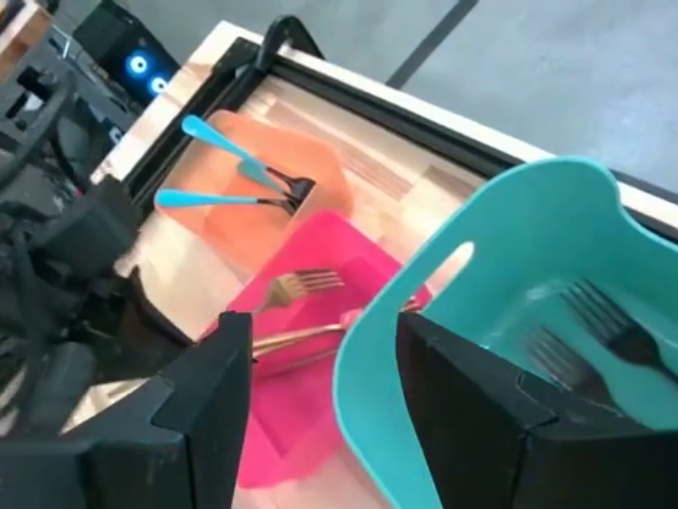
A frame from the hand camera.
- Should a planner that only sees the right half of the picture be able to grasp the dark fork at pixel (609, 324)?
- Yes.
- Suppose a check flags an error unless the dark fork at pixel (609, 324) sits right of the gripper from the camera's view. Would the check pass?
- Yes.
